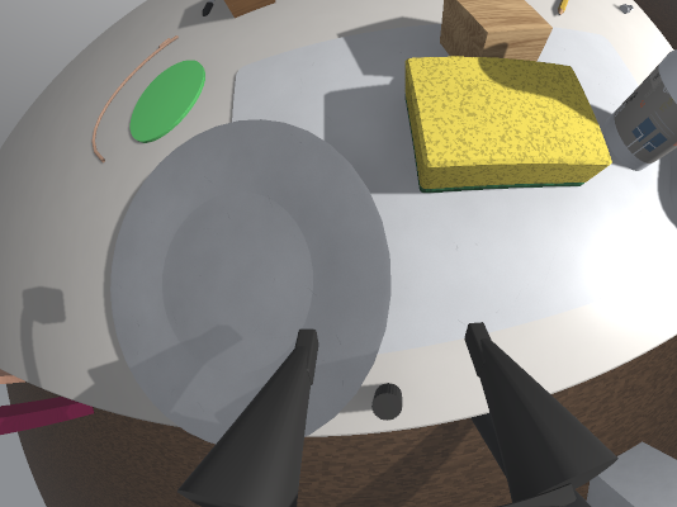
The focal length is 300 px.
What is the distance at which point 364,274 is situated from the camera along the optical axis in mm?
144

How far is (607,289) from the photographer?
0.418 feet

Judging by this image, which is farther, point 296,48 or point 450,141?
point 296,48

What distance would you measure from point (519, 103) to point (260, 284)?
0.176 meters

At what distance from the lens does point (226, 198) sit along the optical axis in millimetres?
183

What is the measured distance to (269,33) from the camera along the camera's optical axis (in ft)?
0.705

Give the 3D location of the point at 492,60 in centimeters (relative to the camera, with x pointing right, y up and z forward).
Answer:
(8.6, 11.1, 12.7)

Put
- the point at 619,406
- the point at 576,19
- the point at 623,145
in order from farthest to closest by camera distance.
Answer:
the point at 619,406
the point at 576,19
the point at 623,145

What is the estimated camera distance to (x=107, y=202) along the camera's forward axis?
8.78 inches

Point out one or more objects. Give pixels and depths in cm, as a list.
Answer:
- block [491,24]: 11.6 cm
- sponge [500,124]: 12.1 cm
- plate [249,274]: 17.1 cm
- coaster [167,100]: 22.1 cm
- bottle [649,114]: 9.0 cm
- cap [387,402]: 13.2 cm

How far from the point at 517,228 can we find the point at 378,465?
1077mm

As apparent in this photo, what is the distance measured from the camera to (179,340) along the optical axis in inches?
6.88

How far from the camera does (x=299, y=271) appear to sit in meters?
0.164

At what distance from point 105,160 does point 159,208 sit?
145mm

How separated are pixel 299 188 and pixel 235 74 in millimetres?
143

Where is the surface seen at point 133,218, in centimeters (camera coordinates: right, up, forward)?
(-15.2, 2.5, 18.2)

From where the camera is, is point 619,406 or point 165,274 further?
point 619,406

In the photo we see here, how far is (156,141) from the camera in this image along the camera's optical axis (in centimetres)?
21.9
